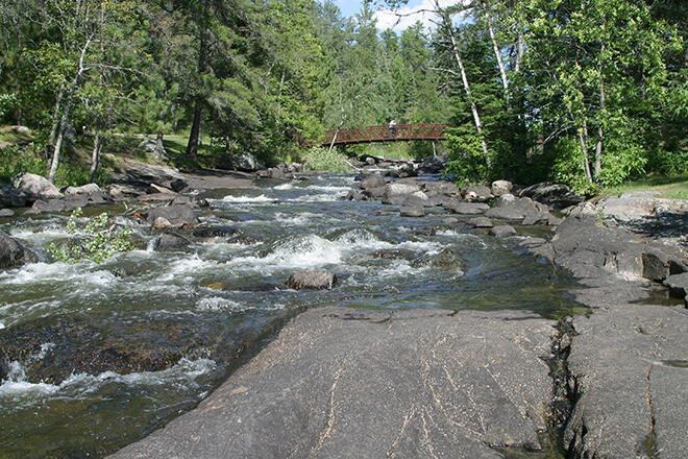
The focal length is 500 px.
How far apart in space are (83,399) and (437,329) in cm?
373

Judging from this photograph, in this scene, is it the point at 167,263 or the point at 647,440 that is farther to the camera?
the point at 167,263

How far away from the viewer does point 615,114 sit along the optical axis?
1664cm

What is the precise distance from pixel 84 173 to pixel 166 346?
58.1ft

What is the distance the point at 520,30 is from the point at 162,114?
14.5 m

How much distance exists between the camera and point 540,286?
8.66 m

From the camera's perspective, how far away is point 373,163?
51.2 meters

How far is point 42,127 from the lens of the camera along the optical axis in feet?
67.3

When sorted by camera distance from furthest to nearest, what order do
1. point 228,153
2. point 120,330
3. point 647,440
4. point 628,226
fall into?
point 228,153, point 628,226, point 120,330, point 647,440

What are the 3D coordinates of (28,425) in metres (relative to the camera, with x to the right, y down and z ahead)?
(-2.82, 1.75, 4.50)

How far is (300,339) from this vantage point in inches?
225

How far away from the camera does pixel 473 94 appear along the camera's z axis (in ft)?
77.6

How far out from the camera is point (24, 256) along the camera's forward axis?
400 inches

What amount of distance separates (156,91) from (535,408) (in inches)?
818

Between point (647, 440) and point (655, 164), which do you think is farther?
point (655, 164)

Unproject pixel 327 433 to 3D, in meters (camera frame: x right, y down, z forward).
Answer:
(-0.13, 1.61, 3.99)

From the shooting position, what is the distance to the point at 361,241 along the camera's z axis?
1258cm

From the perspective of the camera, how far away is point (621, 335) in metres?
5.45

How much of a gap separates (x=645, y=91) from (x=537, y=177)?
6590 mm

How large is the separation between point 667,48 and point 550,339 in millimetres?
15673

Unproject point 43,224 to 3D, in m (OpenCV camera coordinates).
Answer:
(-8.22, -0.13, 13.78)

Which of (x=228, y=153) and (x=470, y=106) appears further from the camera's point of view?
(x=228, y=153)

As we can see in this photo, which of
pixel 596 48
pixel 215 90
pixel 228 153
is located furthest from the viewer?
pixel 228 153
